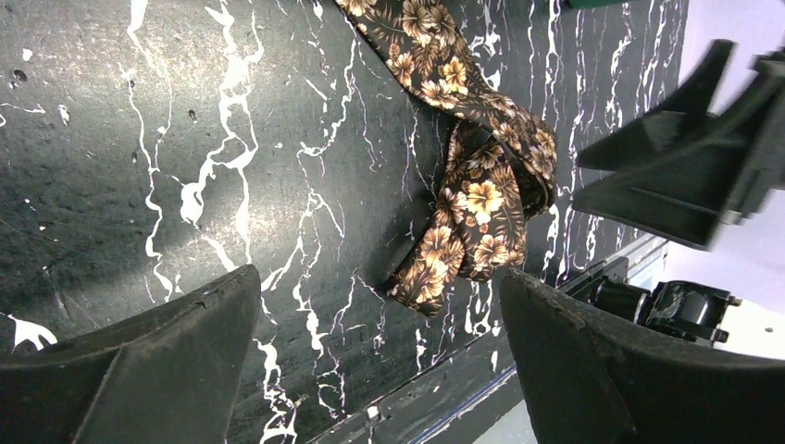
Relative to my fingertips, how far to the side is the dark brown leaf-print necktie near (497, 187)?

Relative to the jaws, the side-to-side position of the dark brown leaf-print necktie near (497, 187) is 8.3 centimeters to the right.

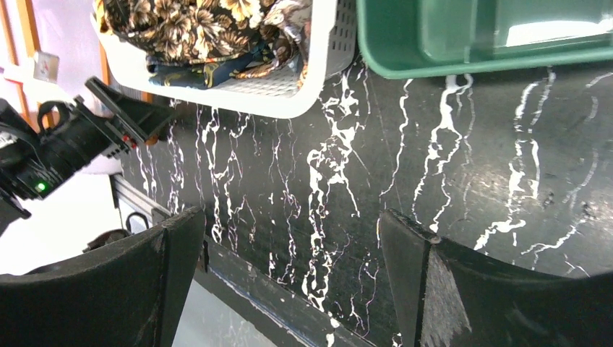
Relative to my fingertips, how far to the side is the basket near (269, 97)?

Relative to the jaws, the side-to-side position of the basket near (269, 97) is 2.0 centimeters to the left.

